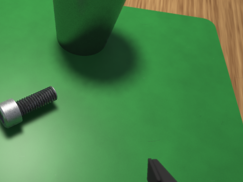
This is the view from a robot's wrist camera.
> How close are the fingertips to the bolt, distance-wise?
Options: 40 centimetres | 18 centimetres
18 centimetres
> how far do I still have to push forward to be even with the cup
Options: 11 centimetres | 20 centimetres
20 centimetres
> How far is the cup displaced vertically from the end effector's aim, in the end effector frame?
Options: up by 6 centimetres | down by 6 centimetres
up by 6 centimetres
